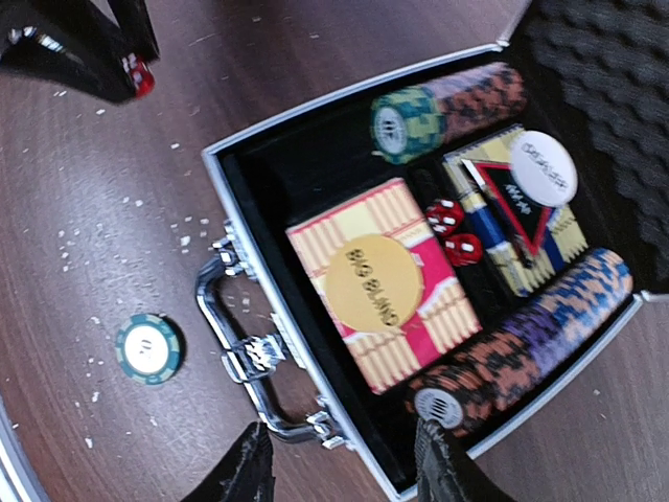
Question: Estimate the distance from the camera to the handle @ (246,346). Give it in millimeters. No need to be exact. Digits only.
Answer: 162

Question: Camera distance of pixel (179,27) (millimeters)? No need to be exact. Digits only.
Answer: 216

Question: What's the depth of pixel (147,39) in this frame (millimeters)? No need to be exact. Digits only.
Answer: 118

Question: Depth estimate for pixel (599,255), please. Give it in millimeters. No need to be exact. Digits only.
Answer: 179

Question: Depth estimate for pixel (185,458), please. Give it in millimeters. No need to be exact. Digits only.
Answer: 165

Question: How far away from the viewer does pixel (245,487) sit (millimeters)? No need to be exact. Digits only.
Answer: 66

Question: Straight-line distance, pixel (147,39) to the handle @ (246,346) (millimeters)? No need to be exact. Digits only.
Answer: 148

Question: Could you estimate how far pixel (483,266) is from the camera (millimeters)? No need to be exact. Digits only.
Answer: 188

